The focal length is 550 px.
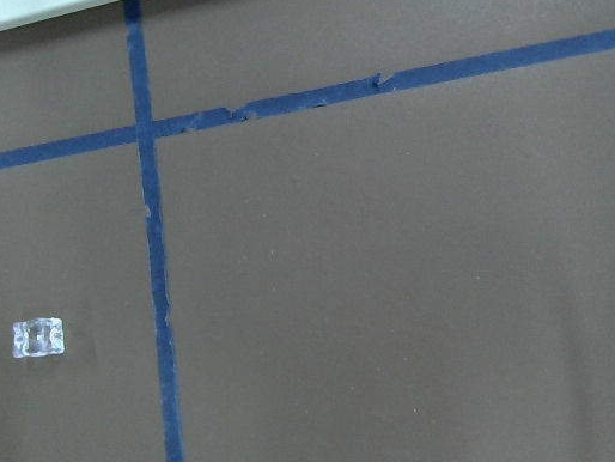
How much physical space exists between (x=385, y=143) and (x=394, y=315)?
3.47 inches

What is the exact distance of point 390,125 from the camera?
28.5 centimetres

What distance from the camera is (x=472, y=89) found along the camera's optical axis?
27.9 cm

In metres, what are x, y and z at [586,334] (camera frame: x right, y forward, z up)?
(0.131, 0.254, -0.049)

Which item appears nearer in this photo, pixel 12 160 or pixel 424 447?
pixel 424 447

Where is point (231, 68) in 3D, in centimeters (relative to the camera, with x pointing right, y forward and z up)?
(-4.1, 30.7, 8.8)

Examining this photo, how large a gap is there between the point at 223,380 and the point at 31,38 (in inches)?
9.04

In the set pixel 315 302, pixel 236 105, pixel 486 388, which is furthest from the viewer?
pixel 236 105

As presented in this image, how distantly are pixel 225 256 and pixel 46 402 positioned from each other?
0.419 ft

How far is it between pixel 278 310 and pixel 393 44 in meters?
0.15

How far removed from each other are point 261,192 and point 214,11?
0.350 ft

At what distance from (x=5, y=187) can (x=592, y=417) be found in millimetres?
334

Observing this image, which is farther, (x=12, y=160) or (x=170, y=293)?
(x=12, y=160)

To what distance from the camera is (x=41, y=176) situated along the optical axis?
32.2 centimetres

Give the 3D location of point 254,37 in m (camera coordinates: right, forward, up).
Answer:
(-0.029, 0.307, 0.105)

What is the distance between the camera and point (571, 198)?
0.863 feet

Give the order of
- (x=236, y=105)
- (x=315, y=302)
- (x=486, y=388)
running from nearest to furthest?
(x=486, y=388) → (x=315, y=302) → (x=236, y=105)

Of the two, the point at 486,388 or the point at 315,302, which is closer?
the point at 486,388

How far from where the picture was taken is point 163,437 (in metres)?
0.29

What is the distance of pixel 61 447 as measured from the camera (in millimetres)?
298

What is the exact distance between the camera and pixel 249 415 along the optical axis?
28.1 centimetres

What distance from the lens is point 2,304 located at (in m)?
0.32

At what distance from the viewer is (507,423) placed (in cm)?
25.6
